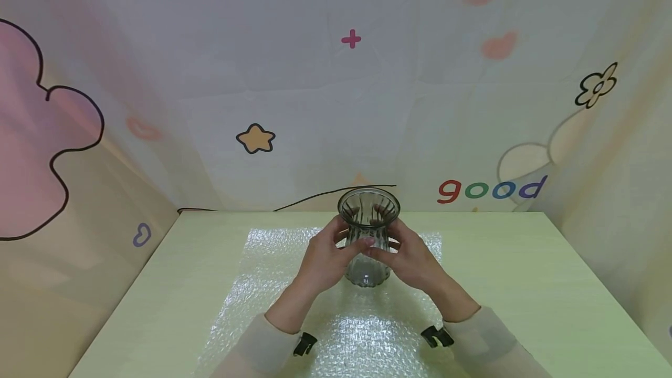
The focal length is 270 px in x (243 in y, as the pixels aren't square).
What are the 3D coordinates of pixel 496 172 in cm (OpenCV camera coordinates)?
(40.3, -4.6, 65.9)

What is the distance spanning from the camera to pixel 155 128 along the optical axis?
1.941 ft

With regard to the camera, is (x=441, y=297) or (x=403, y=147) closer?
(x=441, y=297)

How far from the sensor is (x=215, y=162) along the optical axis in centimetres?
66.1

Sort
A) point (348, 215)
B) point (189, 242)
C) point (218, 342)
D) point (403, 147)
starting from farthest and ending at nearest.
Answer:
point (189, 242) → point (403, 147) → point (218, 342) → point (348, 215)

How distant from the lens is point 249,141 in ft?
2.046

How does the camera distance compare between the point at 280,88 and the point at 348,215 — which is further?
the point at 280,88

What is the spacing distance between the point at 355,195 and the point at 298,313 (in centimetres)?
22.1

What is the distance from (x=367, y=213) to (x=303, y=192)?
0.294 meters

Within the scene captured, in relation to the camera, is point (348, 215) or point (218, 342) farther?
point (218, 342)

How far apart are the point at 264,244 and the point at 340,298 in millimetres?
233

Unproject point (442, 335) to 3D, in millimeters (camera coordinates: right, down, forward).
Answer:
(155, 227, 376)

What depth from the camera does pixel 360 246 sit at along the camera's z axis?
43.0cm

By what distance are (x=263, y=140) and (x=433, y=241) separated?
0.476 metres

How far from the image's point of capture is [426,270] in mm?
388

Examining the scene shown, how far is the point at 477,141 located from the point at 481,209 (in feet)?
0.749

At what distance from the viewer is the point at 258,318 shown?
1.218ft

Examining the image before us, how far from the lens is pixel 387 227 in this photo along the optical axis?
0.455 meters

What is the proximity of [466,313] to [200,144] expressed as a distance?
628mm

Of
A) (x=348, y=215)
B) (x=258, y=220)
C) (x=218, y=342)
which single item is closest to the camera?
(x=348, y=215)

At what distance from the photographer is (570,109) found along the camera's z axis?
0.546 metres

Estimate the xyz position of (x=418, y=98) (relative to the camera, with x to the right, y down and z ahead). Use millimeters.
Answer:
(179, -210, 557)

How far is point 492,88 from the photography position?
528 millimetres
